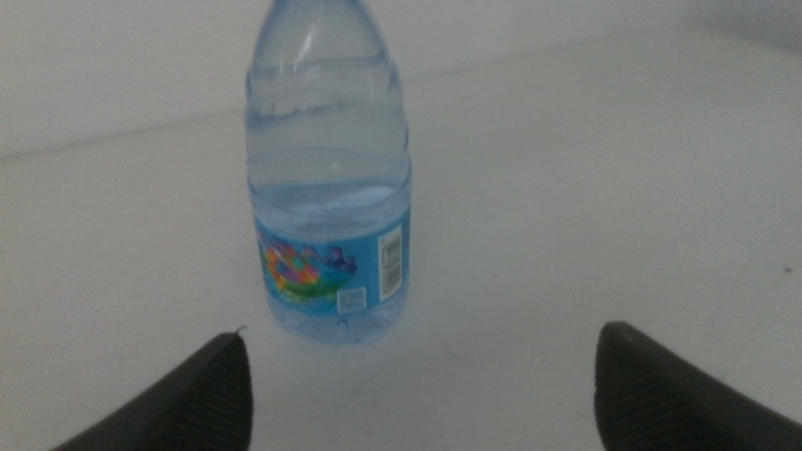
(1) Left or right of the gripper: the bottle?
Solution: I'd say left.
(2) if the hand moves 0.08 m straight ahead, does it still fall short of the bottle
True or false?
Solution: true
